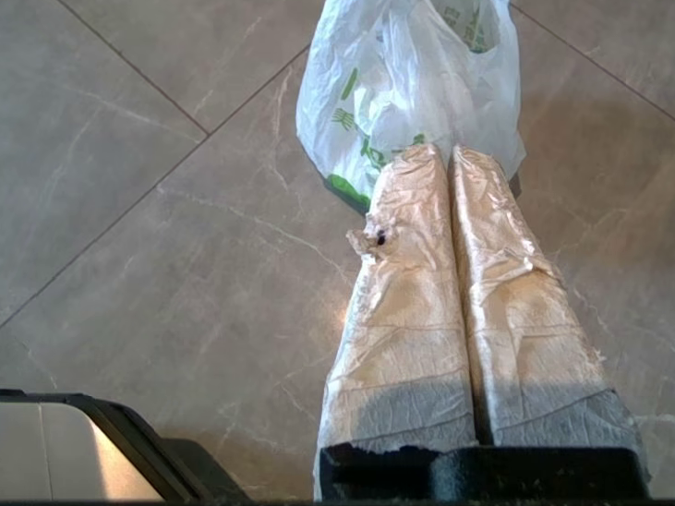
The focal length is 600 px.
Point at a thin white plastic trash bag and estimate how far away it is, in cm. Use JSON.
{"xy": [409, 84], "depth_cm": 51.1}
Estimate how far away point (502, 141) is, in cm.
56.9
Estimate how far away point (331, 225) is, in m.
0.725
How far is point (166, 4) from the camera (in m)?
0.840
